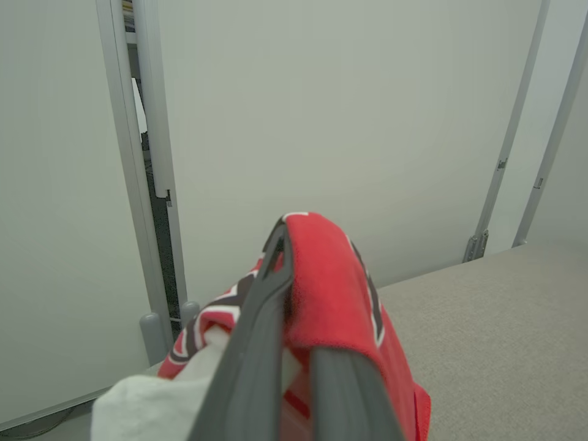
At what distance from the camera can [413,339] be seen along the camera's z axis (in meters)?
0.411

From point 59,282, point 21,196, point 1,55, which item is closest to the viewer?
point 1,55

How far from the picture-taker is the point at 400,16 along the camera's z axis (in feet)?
1.928

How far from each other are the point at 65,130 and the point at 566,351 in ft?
2.543

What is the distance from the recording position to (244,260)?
0.672m

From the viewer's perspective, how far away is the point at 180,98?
0.481 meters

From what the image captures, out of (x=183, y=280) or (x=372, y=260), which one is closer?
(x=183, y=280)

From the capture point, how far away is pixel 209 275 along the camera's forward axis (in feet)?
2.126

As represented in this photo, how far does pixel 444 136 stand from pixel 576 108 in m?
0.381

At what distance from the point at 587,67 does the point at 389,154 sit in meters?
0.590

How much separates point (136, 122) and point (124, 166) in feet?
0.243

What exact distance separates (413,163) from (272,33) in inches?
18.90

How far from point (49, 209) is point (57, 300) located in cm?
17.0

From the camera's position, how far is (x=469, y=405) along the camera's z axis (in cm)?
31.9

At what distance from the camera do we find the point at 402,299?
1.648ft

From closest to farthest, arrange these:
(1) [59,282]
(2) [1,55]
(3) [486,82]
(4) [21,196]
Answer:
(2) [1,55], (4) [21,196], (1) [59,282], (3) [486,82]

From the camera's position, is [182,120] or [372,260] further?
[372,260]

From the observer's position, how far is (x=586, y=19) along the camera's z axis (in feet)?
2.282

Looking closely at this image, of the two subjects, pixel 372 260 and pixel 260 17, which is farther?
pixel 372 260

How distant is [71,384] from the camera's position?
0.590 meters

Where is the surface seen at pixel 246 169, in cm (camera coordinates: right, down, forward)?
(-9.3, -9.9, 58.1)

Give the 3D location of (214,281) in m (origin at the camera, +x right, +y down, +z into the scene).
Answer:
(-0.175, 0.134, 0.660)

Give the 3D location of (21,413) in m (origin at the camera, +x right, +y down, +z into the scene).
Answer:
(-0.534, 0.377, 0.559)
